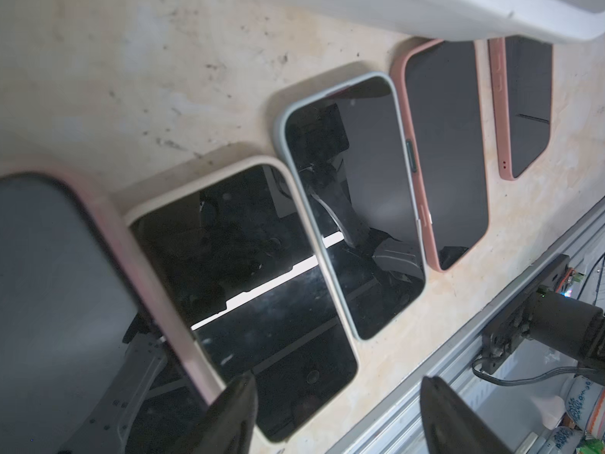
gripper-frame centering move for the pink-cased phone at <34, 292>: Left: 99 mm / up: 34 mm.
